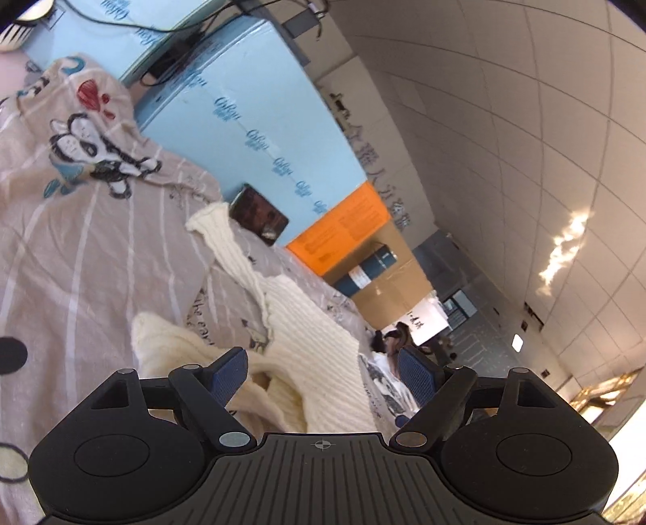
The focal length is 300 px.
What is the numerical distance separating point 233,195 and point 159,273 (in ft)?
0.862

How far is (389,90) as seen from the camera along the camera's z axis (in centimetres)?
364.6

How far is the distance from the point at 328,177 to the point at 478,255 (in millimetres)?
5500

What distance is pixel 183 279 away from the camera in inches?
10.98

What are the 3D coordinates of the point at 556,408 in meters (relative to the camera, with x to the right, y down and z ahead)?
(0.065, 0.037, 0.060)

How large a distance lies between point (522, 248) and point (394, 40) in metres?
3.268

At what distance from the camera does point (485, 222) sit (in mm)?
4422

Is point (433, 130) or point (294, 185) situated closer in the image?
point (294, 185)

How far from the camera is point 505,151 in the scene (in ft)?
8.309

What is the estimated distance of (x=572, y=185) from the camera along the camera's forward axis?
1.875m

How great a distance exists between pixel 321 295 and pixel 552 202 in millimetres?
2967

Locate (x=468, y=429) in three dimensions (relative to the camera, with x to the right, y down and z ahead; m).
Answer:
(0.035, 0.036, 0.060)

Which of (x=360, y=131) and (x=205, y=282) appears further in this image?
(x=360, y=131)

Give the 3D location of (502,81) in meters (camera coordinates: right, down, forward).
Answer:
(1.439, -1.597, 1.737)

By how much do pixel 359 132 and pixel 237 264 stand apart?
13.358 ft

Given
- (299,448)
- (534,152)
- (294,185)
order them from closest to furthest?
(299,448), (294,185), (534,152)

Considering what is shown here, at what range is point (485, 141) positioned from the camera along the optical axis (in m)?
2.723

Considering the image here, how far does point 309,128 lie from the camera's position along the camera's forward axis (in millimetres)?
455

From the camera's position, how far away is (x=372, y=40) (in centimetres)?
274.3

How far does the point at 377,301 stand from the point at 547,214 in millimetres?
2882

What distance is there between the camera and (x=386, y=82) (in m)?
3.496

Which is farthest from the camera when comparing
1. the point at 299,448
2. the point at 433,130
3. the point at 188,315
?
the point at 433,130

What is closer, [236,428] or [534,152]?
[236,428]
